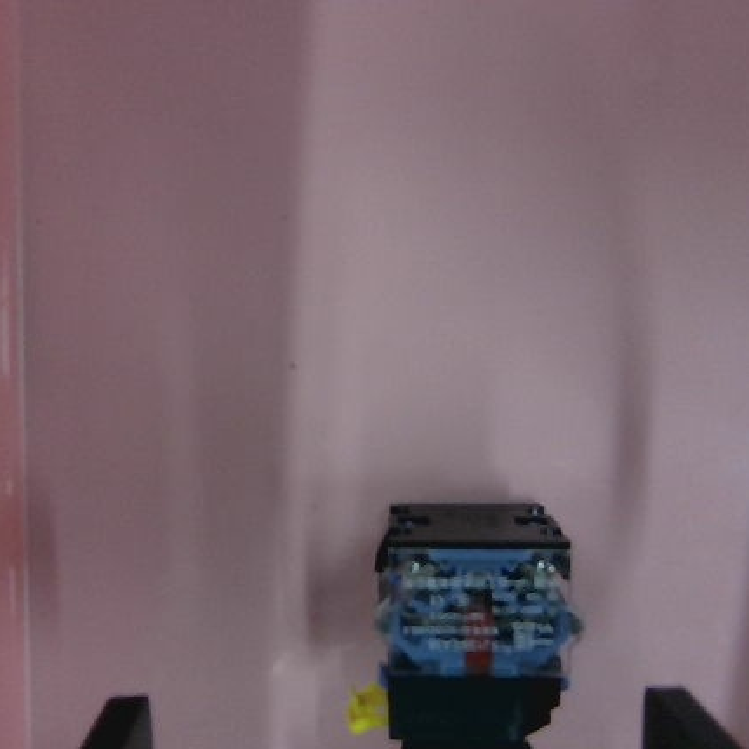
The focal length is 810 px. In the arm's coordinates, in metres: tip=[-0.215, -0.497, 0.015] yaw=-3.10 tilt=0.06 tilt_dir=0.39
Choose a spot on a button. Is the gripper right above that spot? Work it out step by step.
Button: pixel (477, 636)
Spot straight below the gripper: (391, 710)
Offset right in the image ~ 0.015 m
Offset up in the image ~ 0.022 m
Image right, in the arm's axes = (cos(yaw), sin(yaw)) = (cos(-3.10), sin(-3.10)) = (-0.999, -0.042)
Image up, in the arm's axes = (-sin(yaw), cos(yaw)) = (0.042, -0.999)
Move = offset right * image right + offset up * image up = 0.015 * (-0.999, -0.042) + 0.022 * (0.042, -0.999) = (-0.014, -0.023) m
Target = tip + move = (-0.215, -0.497) + (-0.014, -0.023) = (-0.229, -0.520) m
Length of the move = sqrt((-0.014)**2 + (-0.023)**2) = 0.027 m
Lined up (within 0.02 m)? 0.027 >= 0.02, so no
